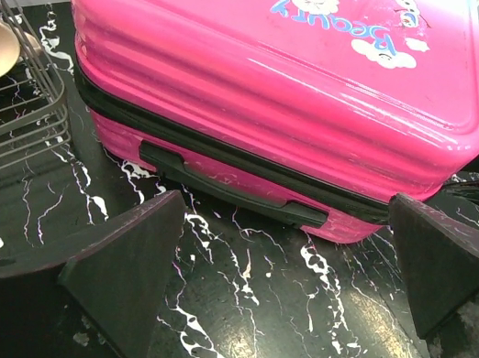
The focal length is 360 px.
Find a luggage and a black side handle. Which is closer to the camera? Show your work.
Luggage: at (294, 74), depth ~ 27.2 cm
Black side handle: at (294, 213), depth ~ 39.2 cm
Depths: 27.2 < 39.2
Closer: luggage
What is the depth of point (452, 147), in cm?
28.8
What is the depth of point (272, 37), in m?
0.285
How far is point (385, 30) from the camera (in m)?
0.338
